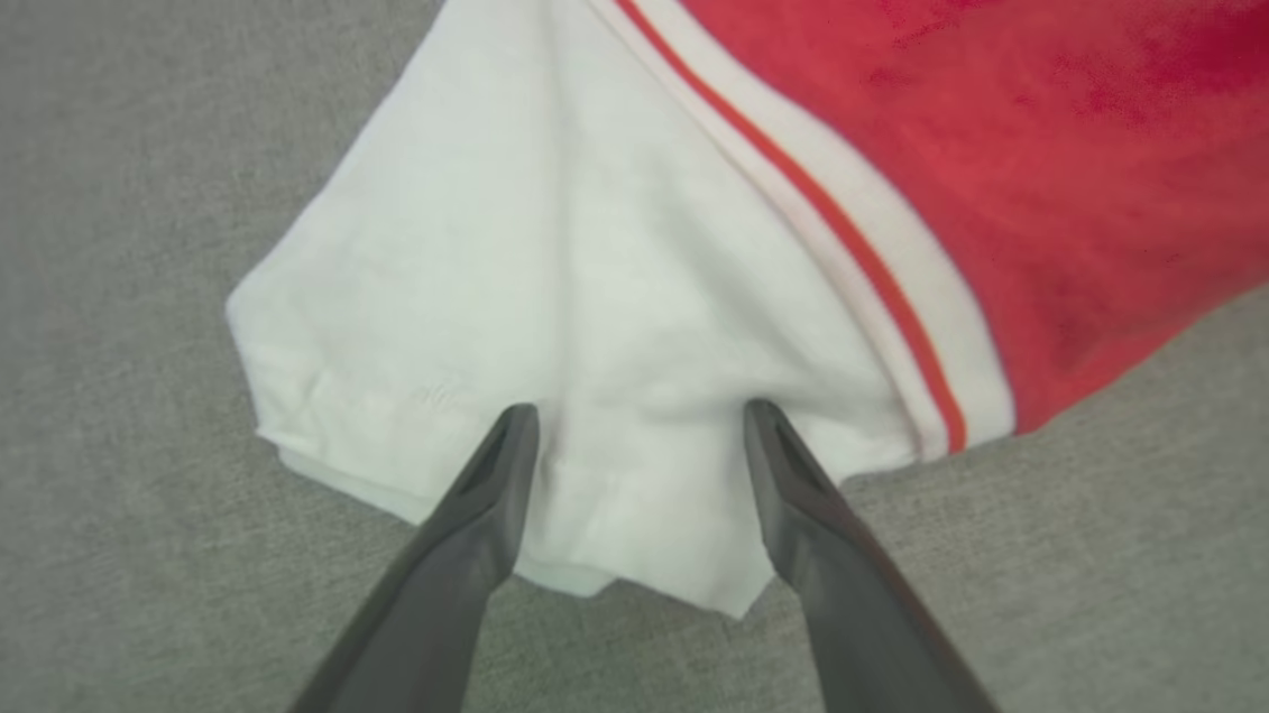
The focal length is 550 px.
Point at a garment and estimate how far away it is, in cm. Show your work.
Position in the image: (989, 237)
Edges: (229, 307), (1205, 307)
Size in pixels = 1205 - 229 = 976 px
Physical size ≈ 19.3 cm
Distance = focal length × physical size / size in pixels = 550 × 19.3 / 976 = 10.9 cm
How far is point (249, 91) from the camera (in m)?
0.113
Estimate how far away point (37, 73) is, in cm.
11.6
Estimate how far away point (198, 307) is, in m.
0.108
